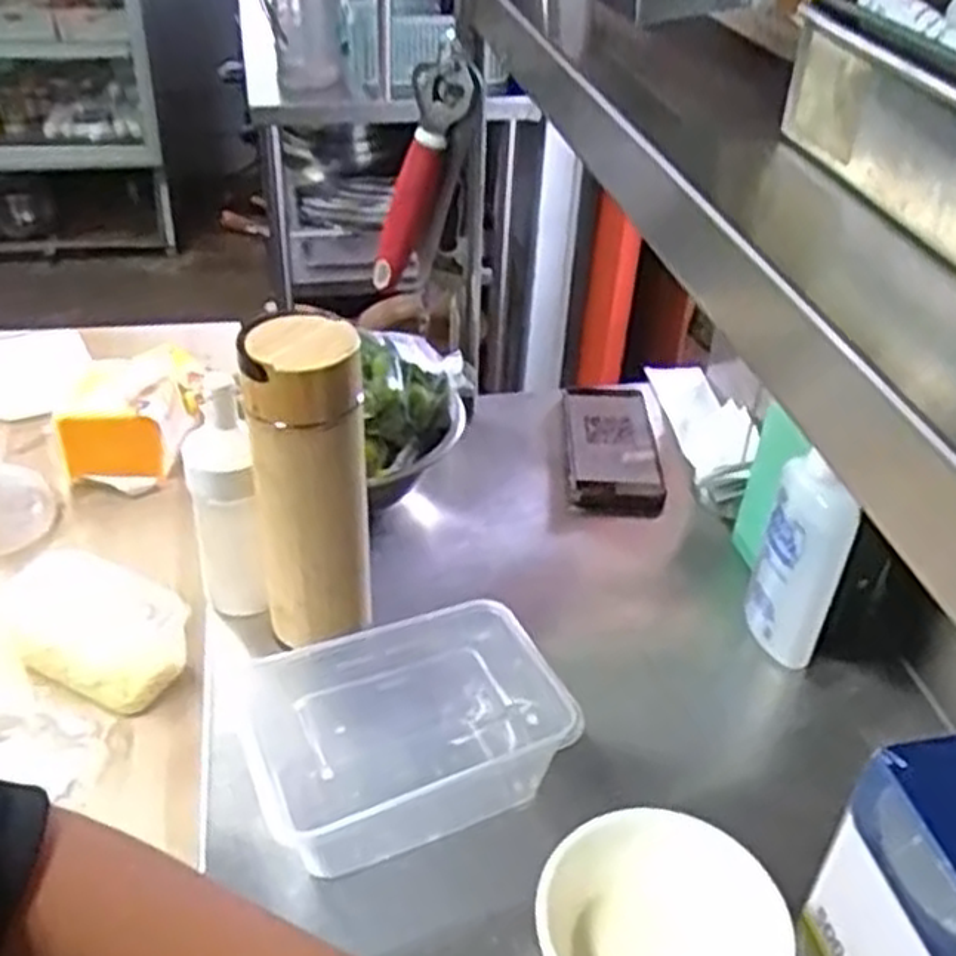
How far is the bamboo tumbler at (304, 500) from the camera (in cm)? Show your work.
Edge pixels: (296, 309), (317, 642)
Real size across the line of sight ≈ 20.8 cm
Size in pixels = √((317 - 296)² + (642 - 309)²) = 334 px
Focal length ≈ 990 px
Distance from the camera = focal length · real size / size in pixels = 990 · 20.8 / 334 = 61.7 cm
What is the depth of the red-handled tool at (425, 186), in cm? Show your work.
Edge pixels: (442, 58), (393, 288)
Real size across the line of sight ≈ 17.1 cm
Size in pixels = √((442 - 393)² + (288 - 58)²) = 235 px
Distance from the camera = focal length · real size / size in pixels = 990 · 17.1 / 235 = 72.0 cm
